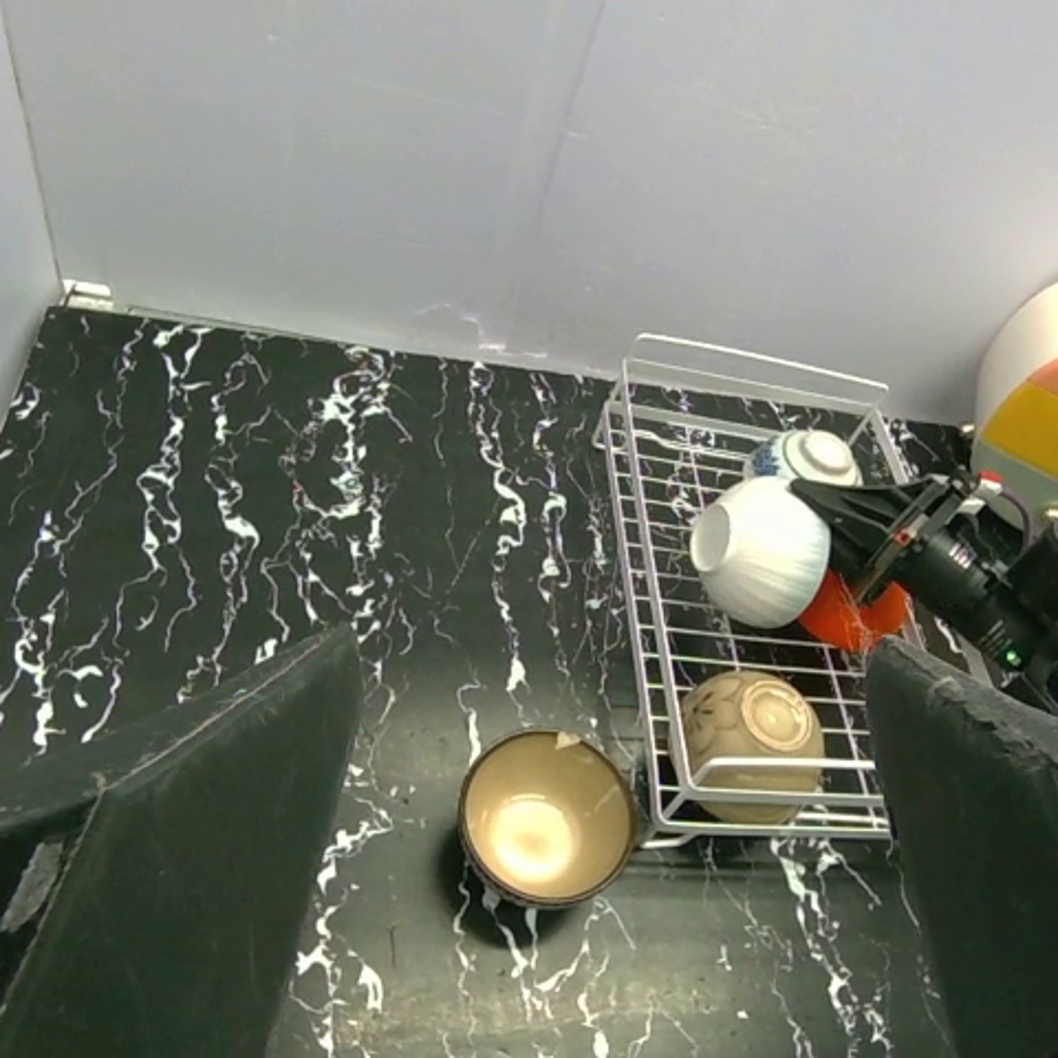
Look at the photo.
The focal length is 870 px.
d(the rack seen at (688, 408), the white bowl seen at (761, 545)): 33.7 cm
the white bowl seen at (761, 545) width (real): 9.7 cm
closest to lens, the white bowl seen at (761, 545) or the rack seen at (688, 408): the white bowl
